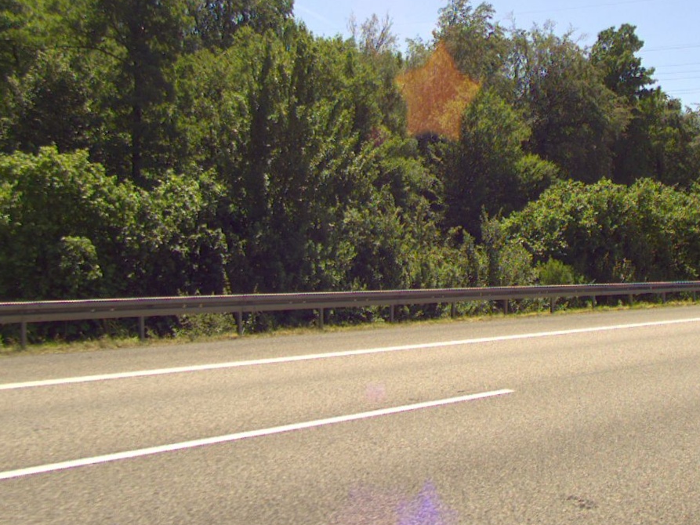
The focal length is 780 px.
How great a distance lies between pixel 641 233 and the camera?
30.2 m

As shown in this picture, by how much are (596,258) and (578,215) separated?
1.90 m

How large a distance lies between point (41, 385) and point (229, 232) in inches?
471

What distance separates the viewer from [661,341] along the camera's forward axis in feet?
43.5

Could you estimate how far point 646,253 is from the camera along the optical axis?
99.3ft

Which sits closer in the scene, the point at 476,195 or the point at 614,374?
the point at 614,374

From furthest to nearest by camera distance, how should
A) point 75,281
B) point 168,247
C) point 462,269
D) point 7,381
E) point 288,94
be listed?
point 462,269
point 288,94
point 168,247
point 75,281
point 7,381

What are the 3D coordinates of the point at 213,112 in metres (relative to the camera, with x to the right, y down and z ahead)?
(-3.72, -3.97, 21.41)

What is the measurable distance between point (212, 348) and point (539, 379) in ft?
18.0

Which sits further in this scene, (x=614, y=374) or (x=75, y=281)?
(x=75, y=281)

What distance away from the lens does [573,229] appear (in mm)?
28822

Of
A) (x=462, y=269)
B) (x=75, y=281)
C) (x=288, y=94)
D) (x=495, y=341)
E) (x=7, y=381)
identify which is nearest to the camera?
(x=7, y=381)

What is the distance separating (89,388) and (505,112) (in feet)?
146

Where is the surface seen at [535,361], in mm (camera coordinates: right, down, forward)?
(2582, 1323, 10710)

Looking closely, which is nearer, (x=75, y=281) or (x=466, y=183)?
(x=75, y=281)

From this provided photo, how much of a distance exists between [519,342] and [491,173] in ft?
130

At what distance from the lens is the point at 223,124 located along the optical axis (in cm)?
2119

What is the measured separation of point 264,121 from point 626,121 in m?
50.9

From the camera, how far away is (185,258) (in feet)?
62.2

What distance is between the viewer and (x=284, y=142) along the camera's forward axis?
21395 mm

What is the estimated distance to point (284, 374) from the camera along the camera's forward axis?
380 inches

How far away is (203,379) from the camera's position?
30.5ft

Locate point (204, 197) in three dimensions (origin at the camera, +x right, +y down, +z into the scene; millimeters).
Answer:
(-3809, -1656, 20648)
